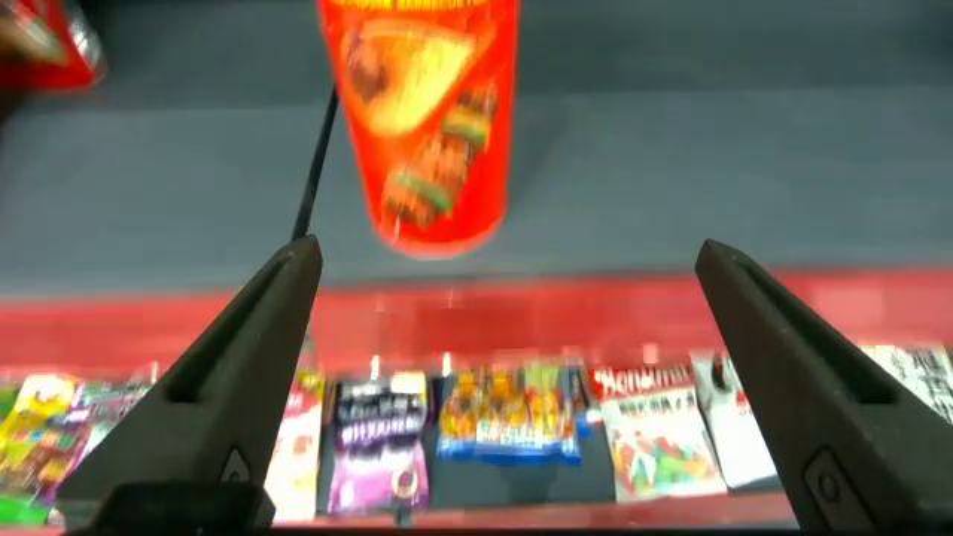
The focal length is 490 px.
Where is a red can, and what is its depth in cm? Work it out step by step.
Location: (425, 121)
Endpoints: (350, 128), (511, 128)
Apparent span = 511 - 350 = 161 px
Physical span ≈ 6.0 cm
Depth = focal length × physical span / apparent span = 490 × 6.0 / 161 = 18.3 cm
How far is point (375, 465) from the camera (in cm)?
54.4
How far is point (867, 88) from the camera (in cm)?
30.2
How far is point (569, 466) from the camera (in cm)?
54.8
